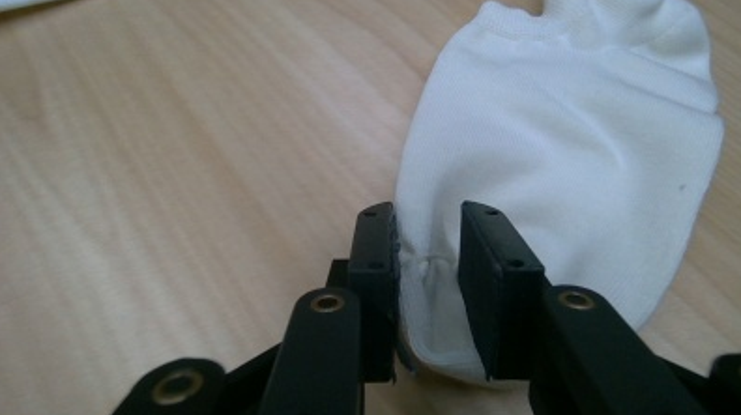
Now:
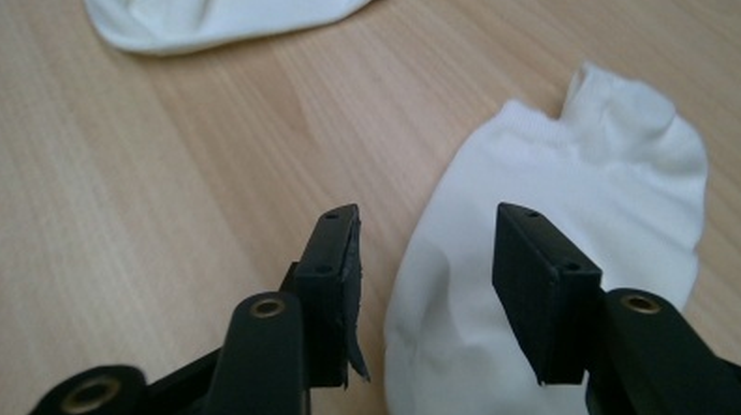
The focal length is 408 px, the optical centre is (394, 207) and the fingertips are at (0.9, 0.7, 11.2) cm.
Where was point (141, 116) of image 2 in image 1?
out of view
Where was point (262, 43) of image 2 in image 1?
[3, 21]
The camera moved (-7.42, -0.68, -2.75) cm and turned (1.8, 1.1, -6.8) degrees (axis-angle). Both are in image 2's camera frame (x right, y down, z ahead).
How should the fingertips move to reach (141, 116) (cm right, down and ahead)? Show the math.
Same point in image 1: out of view, so can't triangulate
Estimated depth ≈ 14.3 cm
Right of the camera = (x − centre x) × depth ÷ focal length = (141 − 394) × 14.3 ÷ 408 = -8.9 cm
Down from the camera = (y − centre y) × depth ÷ focal length = (116 − 207) × 14.3 ÷ 408 = -3.2 cm
Offset = (right, down, depth) − fingertips = (-8.9, -3.2, 14.3) − (0.9, 0.7, 11.2) = (-9.8, -3.9, 3.1) cm
If I closed now, would that point be between the fingertips? no
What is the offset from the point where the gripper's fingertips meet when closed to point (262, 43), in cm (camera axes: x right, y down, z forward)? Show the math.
Same point in image 1: (3, 21)
Lens distortion: small
With the camera's turn undone = (3, 21) rotated by (-1.8, -1.1, 6.8) degrees = (18, -12)
Shift in x = 18 − 262 = -244 px
Pixels from centre = 18 − 394 = -376 px
Depth = (focal length × move right − pixels from centre × move ahead) ÷ shift = (408 × (-7.42) − (-376) × (-2.75)) ÷ (-244) = (-3027.36 − 1034) ÷ (-244) = -4061.36 ÷ (-244) = 16.6 cm
Right of the camera = (x − centre x) × depth ÷ focal length = (262 − 394) × 16.6 ÷ 408 = -5.4 cm
Down from the camera = (y − centre y) × depth ÷ focal length = (43 − 207) × 16.6 ÷ 408 = -6.7 cm
Offset = (right, down, depth) − fingertips = (-5.4, -6.7, 16.6) − (0.9, 0.7, 11.2) = (-6.3, -7.4, 5.4) cm
If I closed now, would that point be between the fingertips? no
